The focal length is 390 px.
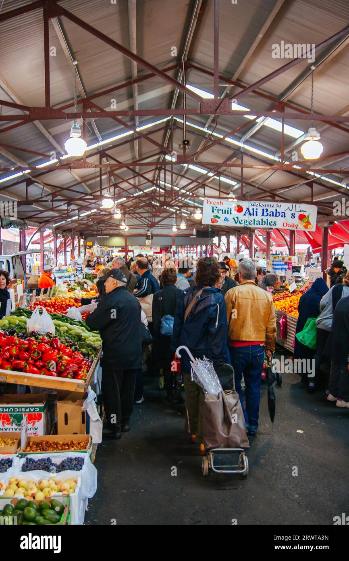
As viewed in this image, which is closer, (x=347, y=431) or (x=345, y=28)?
(x=347, y=431)

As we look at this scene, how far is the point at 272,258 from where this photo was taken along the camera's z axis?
57.9ft

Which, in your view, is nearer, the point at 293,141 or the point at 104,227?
the point at 293,141

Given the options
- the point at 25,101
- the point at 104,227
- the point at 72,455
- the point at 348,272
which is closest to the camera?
the point at 72,455

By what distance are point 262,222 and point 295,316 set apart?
319 centimetres

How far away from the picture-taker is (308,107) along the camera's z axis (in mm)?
8359

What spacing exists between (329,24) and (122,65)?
3700 mm

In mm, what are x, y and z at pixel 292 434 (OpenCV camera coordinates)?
(1278, 1667, 4207)

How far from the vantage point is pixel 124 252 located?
112ft

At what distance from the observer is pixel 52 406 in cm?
380

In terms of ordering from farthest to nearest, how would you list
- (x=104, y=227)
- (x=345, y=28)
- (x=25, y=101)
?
1. (x=104, y=227)
2. (x=25, y=101)
3. (x=345, y=28)

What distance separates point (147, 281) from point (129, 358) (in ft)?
6.16

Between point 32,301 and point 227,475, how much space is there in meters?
5.35

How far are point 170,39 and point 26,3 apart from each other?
10.2ft

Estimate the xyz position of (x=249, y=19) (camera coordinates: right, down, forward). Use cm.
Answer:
(119, -410, 612)

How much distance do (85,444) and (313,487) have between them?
1.92 meters

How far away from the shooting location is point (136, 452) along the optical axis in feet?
12.5

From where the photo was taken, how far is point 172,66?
8.41 meters

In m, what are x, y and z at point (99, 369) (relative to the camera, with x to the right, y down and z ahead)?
(-0.97, 1.15, 5.03)

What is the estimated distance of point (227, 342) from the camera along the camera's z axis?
3877 millimetres

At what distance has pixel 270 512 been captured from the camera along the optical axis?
2.87 metres

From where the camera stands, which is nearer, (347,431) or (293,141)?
(347,431)

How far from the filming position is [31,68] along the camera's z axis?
6.18 m
